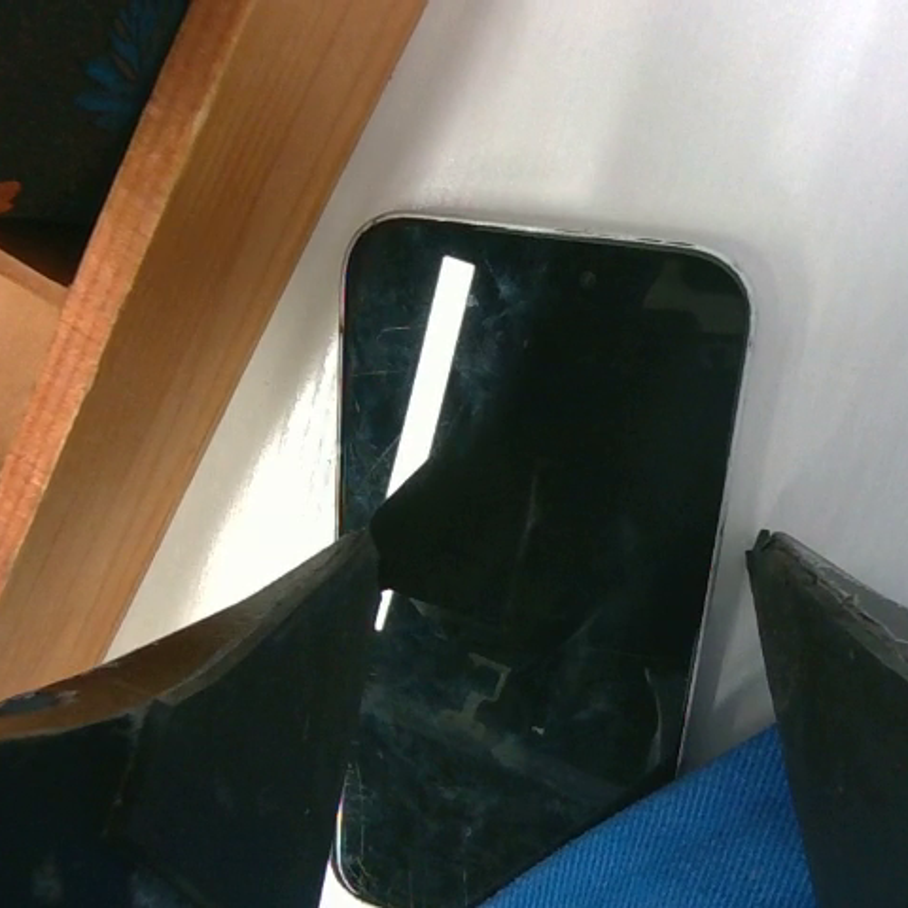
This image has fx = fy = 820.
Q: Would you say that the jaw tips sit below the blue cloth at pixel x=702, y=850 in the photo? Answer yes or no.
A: No.
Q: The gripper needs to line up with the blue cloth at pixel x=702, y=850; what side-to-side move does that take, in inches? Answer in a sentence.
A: The lateral move that lines the hand up with the blue cloth at pixel x=702, y=850 is 1.0in right.
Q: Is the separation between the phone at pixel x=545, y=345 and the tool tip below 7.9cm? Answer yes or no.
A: yes
